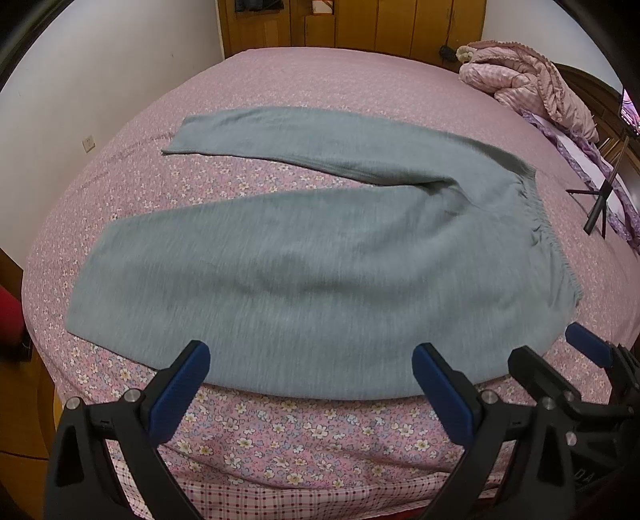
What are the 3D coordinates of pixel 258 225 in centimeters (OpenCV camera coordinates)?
(-5.0, -4.3, 22.1)

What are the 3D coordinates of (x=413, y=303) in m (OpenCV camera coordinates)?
(0.084, 0.026, 0.194)

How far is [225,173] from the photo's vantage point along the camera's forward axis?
26.5cm

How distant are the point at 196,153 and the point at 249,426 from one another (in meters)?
0.335

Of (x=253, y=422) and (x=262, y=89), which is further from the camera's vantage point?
(x=262, y=89)

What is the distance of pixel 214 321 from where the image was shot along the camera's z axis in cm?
17.9

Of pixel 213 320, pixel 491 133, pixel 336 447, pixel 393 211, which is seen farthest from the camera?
pixel 491 133

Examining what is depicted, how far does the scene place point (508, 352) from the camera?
0.535 feet

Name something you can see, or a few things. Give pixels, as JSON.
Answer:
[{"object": "bunched pink quilt", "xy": [527, 88]}, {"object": "small black tripod", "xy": [598, 204]}]

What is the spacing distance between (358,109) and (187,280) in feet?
1.428

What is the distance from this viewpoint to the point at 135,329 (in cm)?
16.9

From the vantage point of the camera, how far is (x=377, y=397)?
0.156 meters

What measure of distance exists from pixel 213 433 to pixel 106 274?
206 millimetres

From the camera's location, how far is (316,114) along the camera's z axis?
35.7cm

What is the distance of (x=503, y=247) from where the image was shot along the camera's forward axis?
0.750 ft

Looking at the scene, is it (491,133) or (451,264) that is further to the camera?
(491,133)

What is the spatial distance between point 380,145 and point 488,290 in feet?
0.823

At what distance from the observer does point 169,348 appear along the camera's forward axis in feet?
0.542
